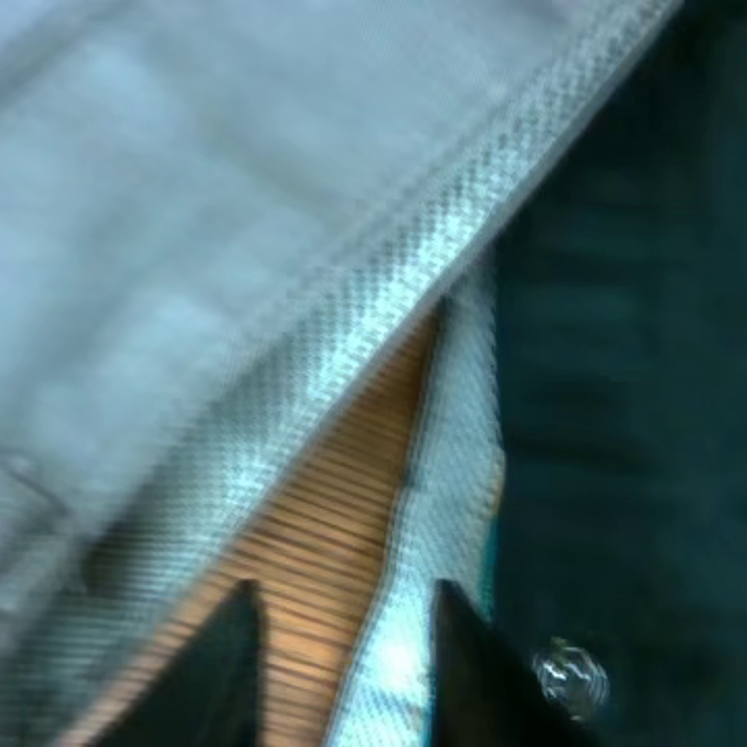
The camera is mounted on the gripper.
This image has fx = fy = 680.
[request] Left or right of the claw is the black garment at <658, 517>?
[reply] Right.
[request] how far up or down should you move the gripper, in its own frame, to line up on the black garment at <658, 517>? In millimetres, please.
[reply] 22 millimetres down.
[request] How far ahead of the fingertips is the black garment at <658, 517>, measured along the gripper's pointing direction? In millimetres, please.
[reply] 50 millimetres.
